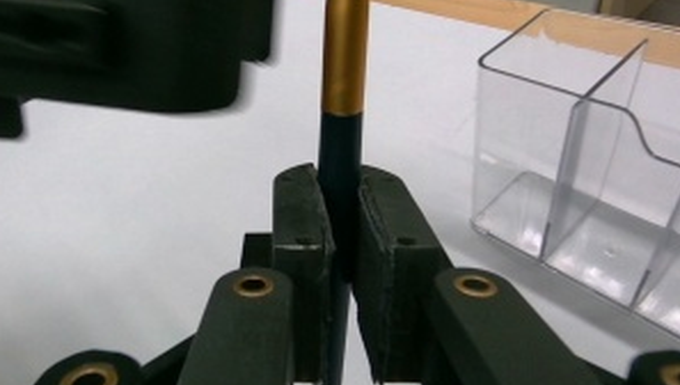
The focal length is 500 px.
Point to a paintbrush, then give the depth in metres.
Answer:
[344,49], 0.088 metres

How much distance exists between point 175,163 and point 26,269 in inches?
4.70

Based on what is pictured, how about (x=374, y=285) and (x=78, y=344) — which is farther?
(x=78, y=344)

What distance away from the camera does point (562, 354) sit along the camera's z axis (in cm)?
6.0

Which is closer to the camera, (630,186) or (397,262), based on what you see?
(397,262)

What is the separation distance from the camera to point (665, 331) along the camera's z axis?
0.226m

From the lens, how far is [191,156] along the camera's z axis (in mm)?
360

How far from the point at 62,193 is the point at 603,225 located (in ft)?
1.106

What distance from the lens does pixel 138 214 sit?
320 millimetres

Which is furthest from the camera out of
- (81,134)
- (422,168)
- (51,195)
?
(81,134)

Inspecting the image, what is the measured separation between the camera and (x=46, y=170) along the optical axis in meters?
0.370

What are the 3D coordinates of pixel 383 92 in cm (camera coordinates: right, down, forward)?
(3.3, -7.7, 38.7)

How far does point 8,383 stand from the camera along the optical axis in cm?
23.8

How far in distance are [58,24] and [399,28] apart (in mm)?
423

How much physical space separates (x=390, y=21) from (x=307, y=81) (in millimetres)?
116

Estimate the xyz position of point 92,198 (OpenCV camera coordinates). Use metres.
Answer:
(-0.177, 0.004, 0.339)

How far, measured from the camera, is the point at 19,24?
0.068 metres

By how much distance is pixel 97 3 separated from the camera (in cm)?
6.7
